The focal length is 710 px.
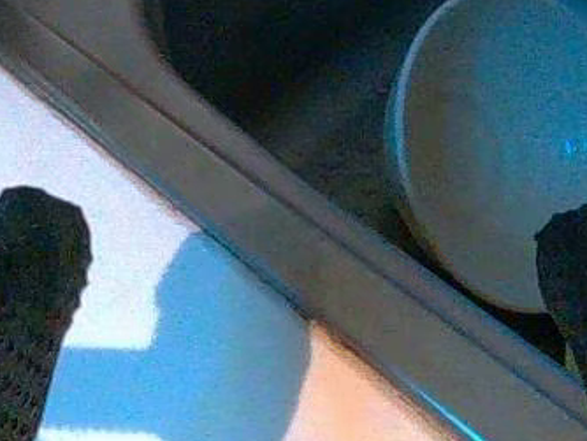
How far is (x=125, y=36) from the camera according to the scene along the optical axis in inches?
8.29

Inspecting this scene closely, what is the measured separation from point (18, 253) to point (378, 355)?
84 millimetres

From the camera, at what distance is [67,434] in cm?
14.1

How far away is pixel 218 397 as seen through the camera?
0.469 feet

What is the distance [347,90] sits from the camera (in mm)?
424

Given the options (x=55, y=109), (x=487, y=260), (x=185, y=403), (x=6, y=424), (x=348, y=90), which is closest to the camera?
(x=6, y=424)

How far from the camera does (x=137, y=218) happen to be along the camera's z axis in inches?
6.73

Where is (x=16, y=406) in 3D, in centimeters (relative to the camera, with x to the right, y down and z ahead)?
(-3.2, 2.1, 8.0)

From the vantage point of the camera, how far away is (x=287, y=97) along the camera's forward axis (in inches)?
16.18

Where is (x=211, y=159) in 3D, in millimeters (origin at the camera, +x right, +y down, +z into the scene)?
(-21, -16, 177)

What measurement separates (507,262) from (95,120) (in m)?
0.217

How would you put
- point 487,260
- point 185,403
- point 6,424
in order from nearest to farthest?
point 6,424 → point 185,403 → point 487,260

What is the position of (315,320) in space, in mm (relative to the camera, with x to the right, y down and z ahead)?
(4, 21, 151)

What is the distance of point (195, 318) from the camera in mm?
154

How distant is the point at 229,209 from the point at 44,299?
8.3 centimetres

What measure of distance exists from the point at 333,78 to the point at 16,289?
1.188 ft

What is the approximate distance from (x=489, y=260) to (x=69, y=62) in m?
0.212

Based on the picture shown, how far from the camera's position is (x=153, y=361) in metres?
0.149

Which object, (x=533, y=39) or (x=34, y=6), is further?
(x=533, y=39)

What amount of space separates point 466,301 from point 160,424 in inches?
2.72

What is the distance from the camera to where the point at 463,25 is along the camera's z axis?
34.1 cm

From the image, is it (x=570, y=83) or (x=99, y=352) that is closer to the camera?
(x=99, y=352)

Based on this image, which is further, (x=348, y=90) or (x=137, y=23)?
(x=348, y=90)
